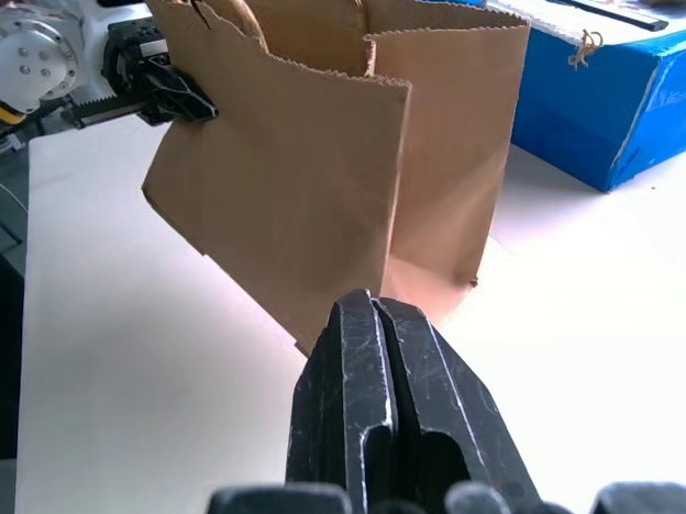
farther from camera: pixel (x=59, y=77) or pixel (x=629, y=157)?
pixel (x=629, y=157)
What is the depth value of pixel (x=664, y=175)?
41.3 cm
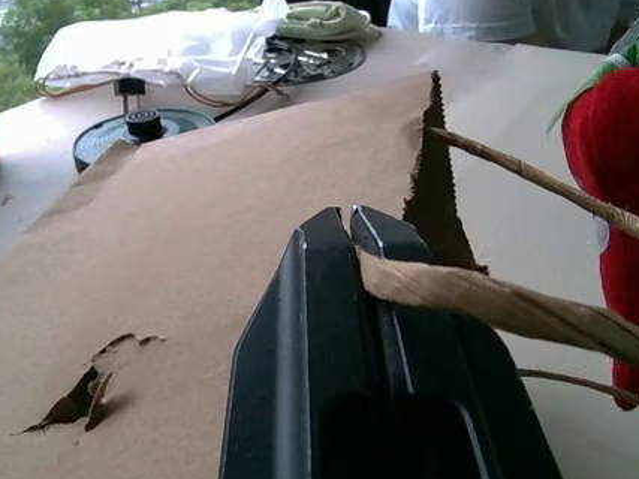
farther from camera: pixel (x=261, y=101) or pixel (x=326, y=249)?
pixel (x=261, y=101)
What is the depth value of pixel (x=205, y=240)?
16.5 cm
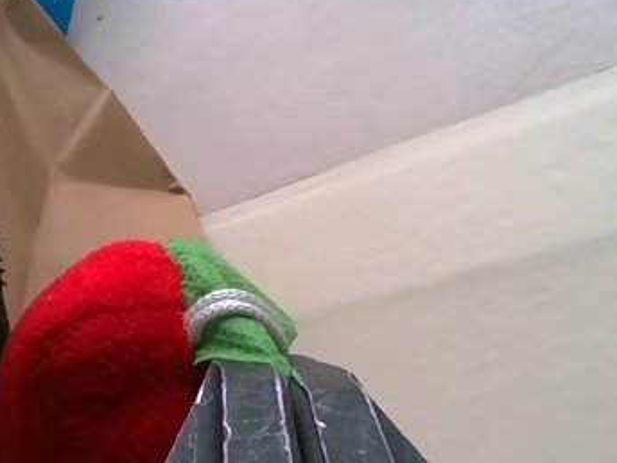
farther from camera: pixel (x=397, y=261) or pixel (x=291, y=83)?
pixel (x=291, y=83)
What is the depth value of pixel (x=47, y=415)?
9.4 cm
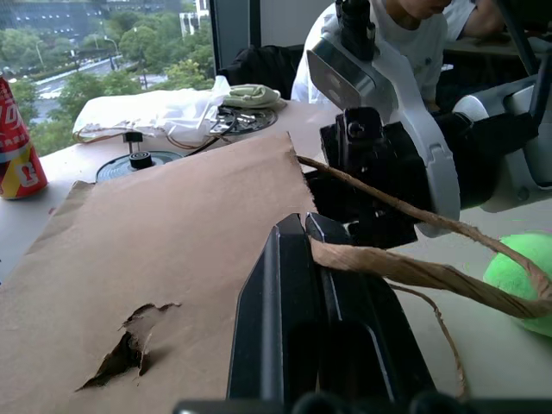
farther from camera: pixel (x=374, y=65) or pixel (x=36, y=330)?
pixel (x=374, y=65)
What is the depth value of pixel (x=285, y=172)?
16.2 cm
